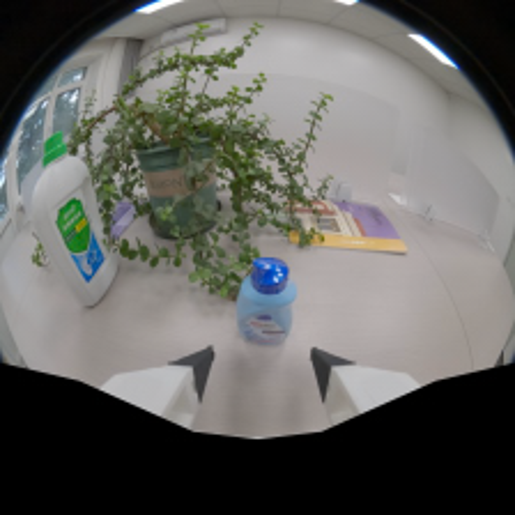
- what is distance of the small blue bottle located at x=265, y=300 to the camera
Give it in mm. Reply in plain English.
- The small blue bottle located at x=265, y=300 has a depth from the camera of 147 millimetres.
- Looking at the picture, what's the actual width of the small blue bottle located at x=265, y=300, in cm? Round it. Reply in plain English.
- The small blue bottle located at x=265, y=300 is roughly 4 centimetres across.
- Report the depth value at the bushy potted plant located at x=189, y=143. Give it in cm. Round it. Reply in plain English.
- The depth of the bushy potted plant located at x=189, y=143 is 22 centimetres.
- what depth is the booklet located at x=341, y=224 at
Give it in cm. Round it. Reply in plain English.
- The booklet located at x=341, y=224 lies at roughly 39 centimetres from the camera.
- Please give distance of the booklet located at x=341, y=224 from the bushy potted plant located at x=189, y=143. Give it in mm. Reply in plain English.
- The Euclidean distance from the booklet located at x=341, y=224 to the bushy potted plant located at x=189, y=143 measures 322 millimetres.
